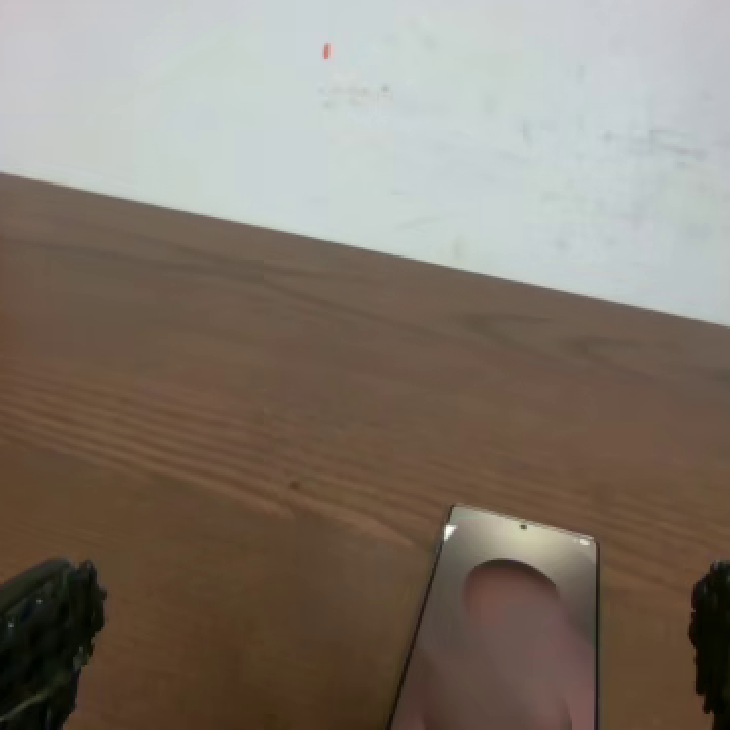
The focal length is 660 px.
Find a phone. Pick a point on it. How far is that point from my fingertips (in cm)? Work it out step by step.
Where the fingertips would meet: pixel (391, 599), depth ~ 9.5 cm
Phone: pixel (503, 658), depth ~ 27.9 cm
Ahead = object depth - fingertip depth = 27.9 - 9.5 = 18.4 cm
Right of the fingertips ~ 4.6 cm
Down from the fingertips ~ 9.0 cm
Straight-line distance = sqrt(ahead**2 + right**2 + down**2) = sqrt(18.4**2 + 4.6**2 + 9.0**2) = 21.0 cm
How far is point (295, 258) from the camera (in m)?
0.597
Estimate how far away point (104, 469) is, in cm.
34.1
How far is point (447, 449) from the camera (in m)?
0.394
